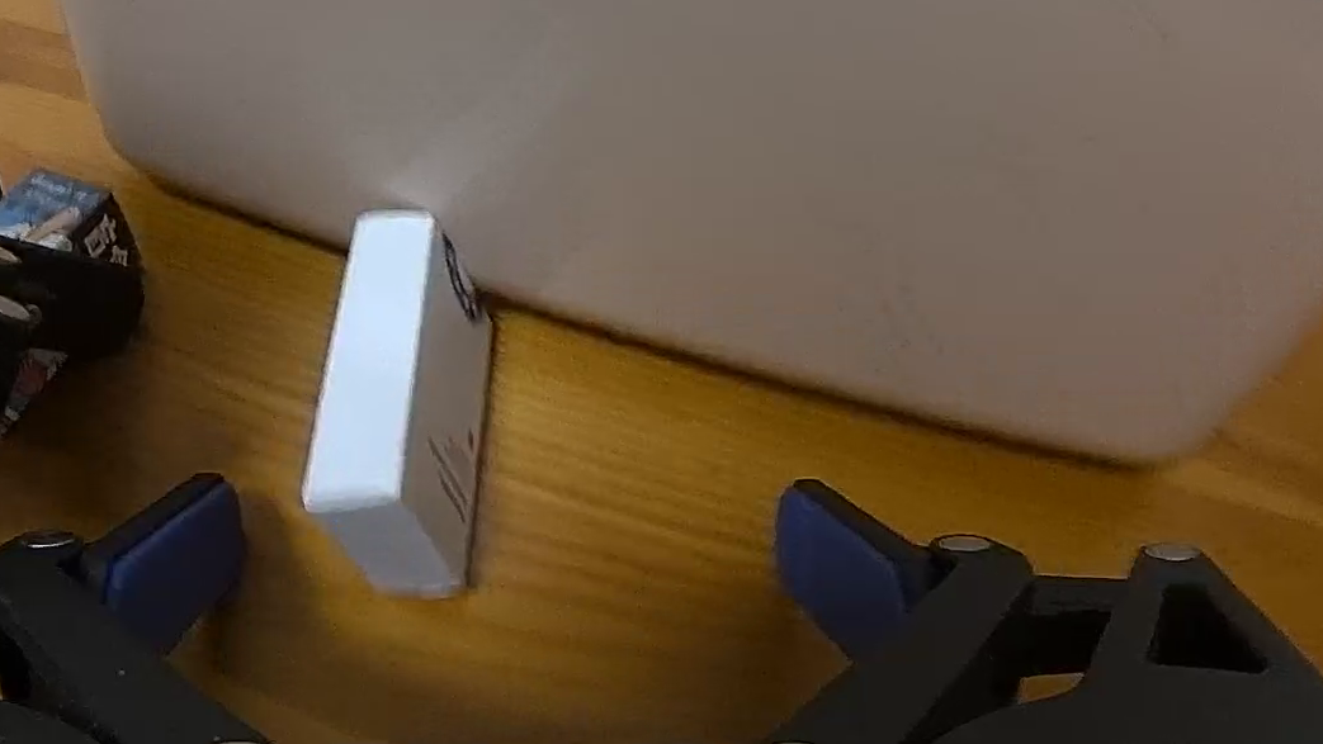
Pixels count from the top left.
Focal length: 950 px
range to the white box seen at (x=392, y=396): 14.1 cm
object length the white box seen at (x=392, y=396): 6.6 cm
